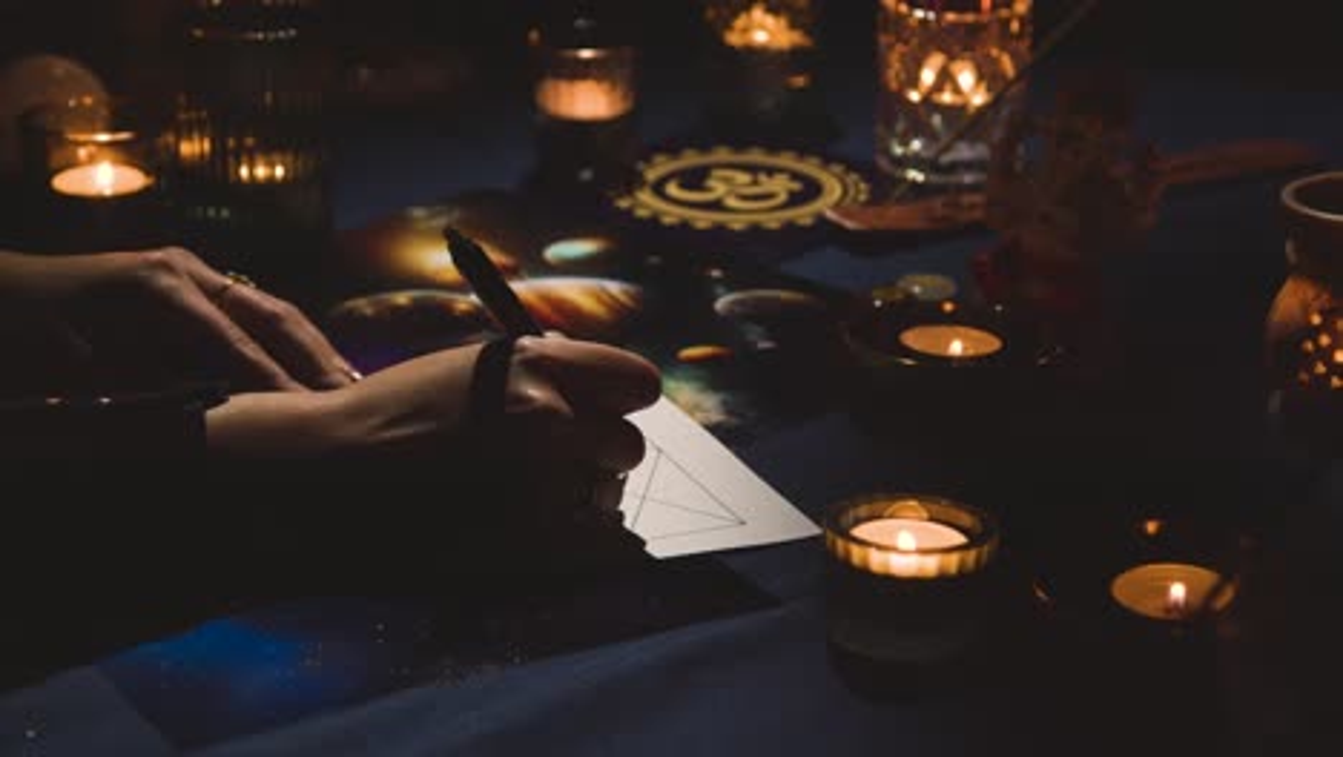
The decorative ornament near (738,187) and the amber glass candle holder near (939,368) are 0.42 metres apart.
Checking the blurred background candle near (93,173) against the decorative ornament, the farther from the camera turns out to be the decorative ornament.
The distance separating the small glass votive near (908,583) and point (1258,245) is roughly 0.53 metres.
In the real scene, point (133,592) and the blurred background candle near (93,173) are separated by 0.35 metres, point to point.
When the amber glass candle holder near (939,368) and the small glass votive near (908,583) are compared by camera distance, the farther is the amber glass candle holder.
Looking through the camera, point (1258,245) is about 1.46 metres away.
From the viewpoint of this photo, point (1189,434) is 1.21 metres away.
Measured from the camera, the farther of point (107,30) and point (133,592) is point (107,30).
